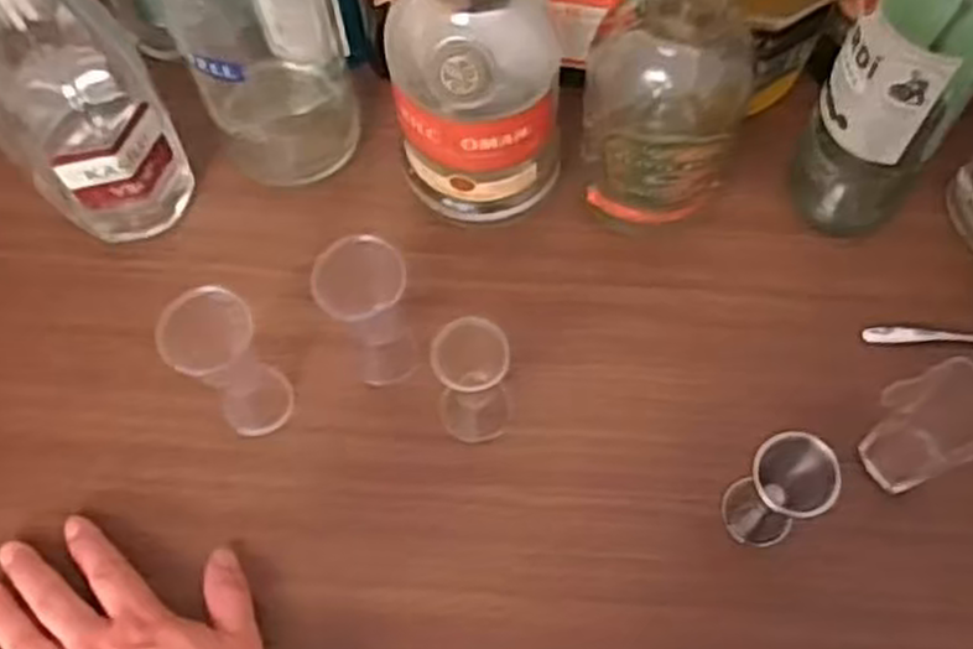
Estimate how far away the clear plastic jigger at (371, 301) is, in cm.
53.3
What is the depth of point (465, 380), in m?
0.51
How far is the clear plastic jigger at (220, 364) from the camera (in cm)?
52.3
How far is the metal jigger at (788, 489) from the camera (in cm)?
51.9
